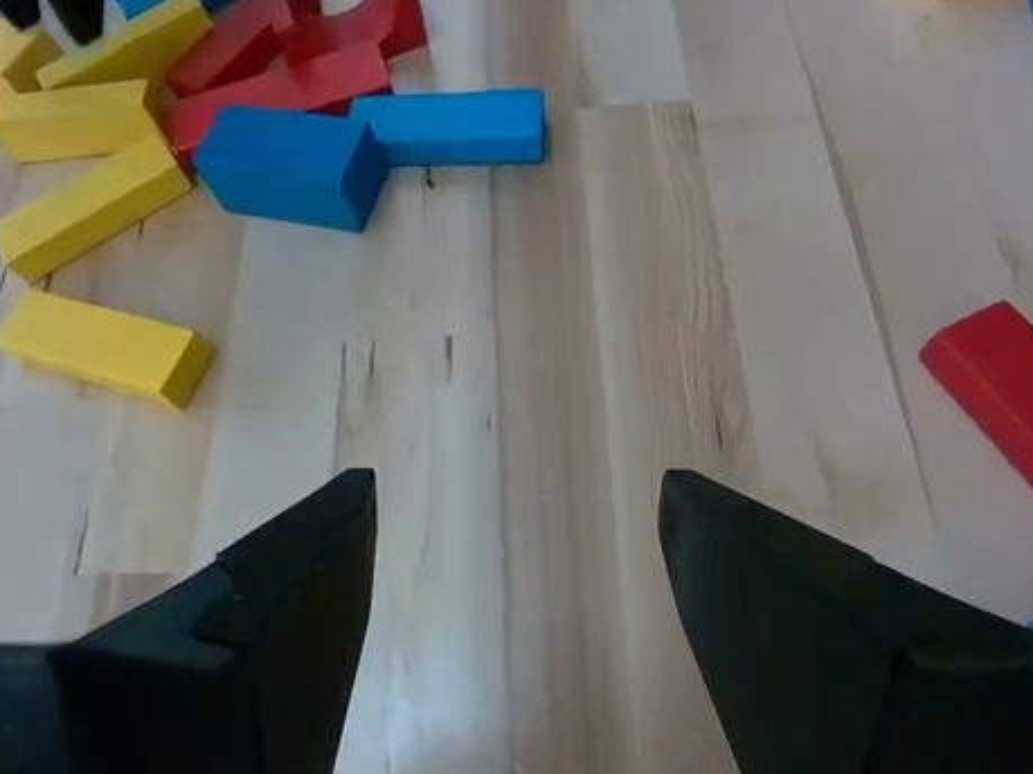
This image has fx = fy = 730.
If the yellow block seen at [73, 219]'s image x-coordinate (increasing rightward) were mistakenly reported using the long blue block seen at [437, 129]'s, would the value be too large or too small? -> too large
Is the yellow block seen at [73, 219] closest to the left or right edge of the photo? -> left
